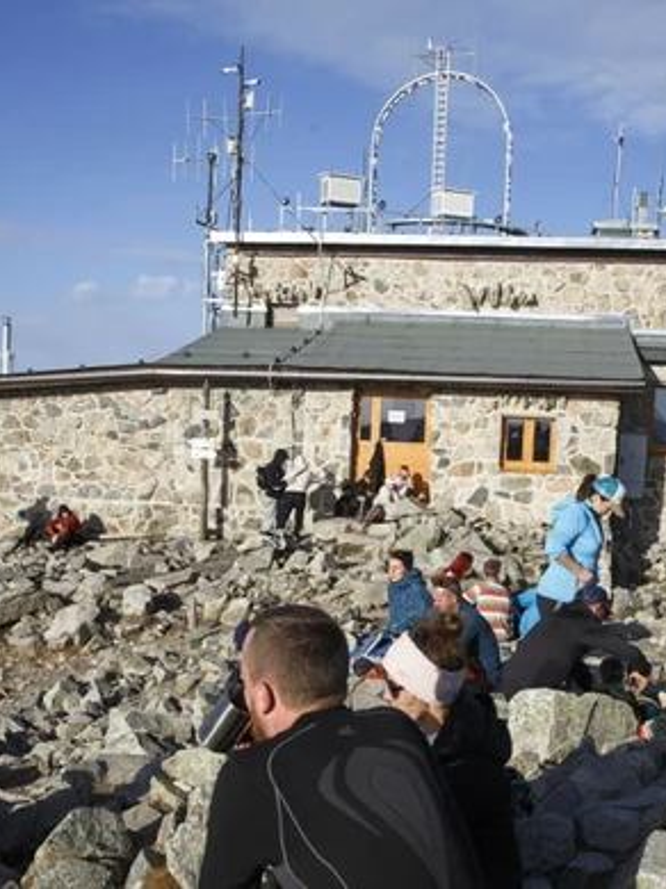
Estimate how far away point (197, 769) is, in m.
5.508
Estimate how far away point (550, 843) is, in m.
4.758
